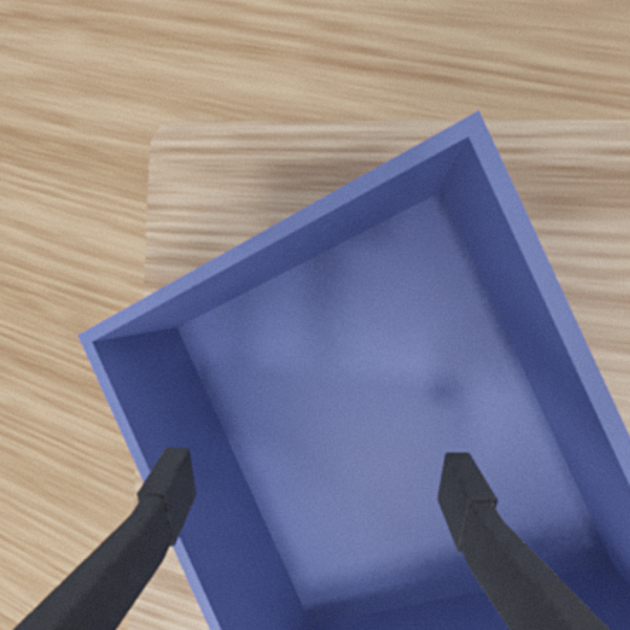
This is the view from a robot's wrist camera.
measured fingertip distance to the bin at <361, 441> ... 6.1 centimeters
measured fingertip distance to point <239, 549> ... 8.5 centimeters
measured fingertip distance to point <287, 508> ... 8.8 centimeters
